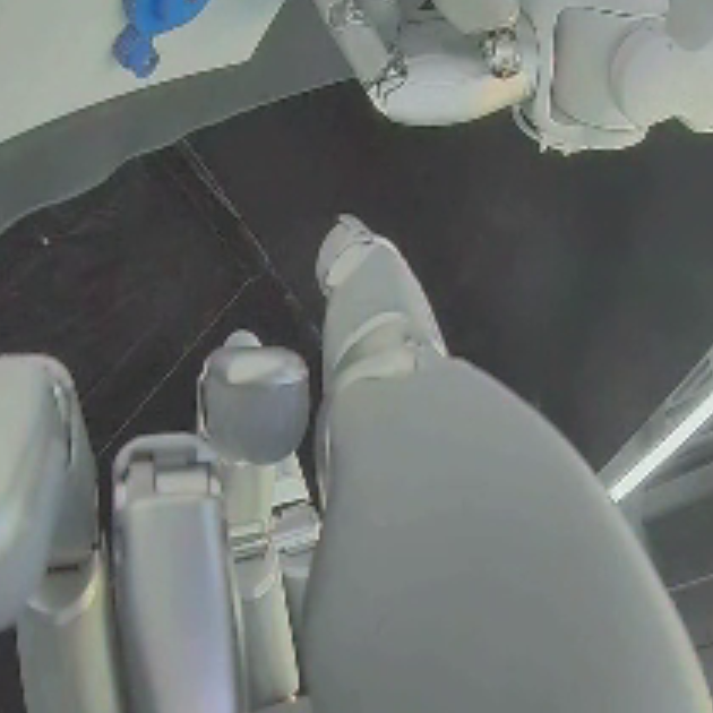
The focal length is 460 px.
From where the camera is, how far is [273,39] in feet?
1.324

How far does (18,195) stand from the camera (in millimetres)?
247

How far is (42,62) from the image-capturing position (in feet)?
0.621

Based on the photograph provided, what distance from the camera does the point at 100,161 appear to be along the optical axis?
0.310 meters

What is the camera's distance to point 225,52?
0.353m

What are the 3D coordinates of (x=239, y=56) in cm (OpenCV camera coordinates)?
(-10.5, -21.6, 37.7)

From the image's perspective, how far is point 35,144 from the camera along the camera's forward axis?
0.230 metres

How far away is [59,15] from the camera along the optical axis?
17.6cm

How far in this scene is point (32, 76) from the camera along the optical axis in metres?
0.190

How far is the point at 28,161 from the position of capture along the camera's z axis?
0.234 m
